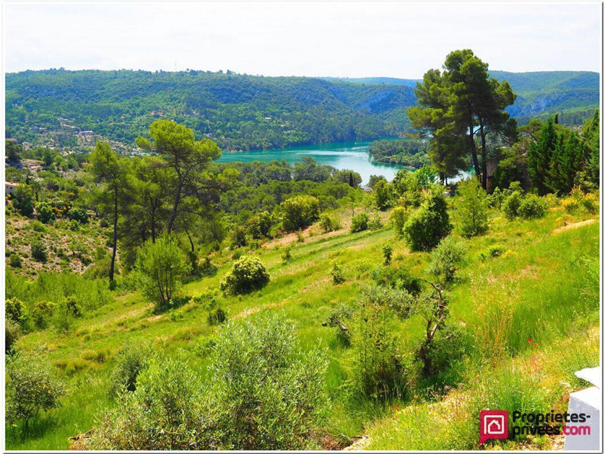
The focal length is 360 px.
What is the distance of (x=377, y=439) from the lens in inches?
151

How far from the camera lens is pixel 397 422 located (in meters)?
3.95

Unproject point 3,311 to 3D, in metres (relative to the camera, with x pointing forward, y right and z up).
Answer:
(4.25, -3.49, -0.99)

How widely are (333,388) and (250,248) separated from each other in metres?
23.2

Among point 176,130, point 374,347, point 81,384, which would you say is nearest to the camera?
point 374,347

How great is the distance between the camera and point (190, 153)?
85.3ft

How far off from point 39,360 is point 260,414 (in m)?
7.26

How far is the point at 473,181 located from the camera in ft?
47.6

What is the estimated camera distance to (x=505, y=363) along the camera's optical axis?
455cm

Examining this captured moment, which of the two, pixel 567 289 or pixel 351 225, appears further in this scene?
pixel 351 225

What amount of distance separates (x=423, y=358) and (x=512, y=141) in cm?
2761

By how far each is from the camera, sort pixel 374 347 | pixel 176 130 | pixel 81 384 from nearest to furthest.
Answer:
pixel 374 347, pixel 81 384, pixel 176 130

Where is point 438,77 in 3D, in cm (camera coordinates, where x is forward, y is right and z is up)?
(3042, 1138, 1250)

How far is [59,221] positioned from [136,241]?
4152cm

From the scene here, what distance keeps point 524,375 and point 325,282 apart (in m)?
10.2

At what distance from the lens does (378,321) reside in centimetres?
518

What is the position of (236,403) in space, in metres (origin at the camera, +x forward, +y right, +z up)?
(3.60, -0.65, -1.74)

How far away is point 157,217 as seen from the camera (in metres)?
28.0

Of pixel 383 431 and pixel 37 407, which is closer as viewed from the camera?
pixel 383 431

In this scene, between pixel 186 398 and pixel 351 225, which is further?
pixel 351 225

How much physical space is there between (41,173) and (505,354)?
93937mm

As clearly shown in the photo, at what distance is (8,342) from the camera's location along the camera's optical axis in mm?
12148

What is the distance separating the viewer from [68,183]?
244ft
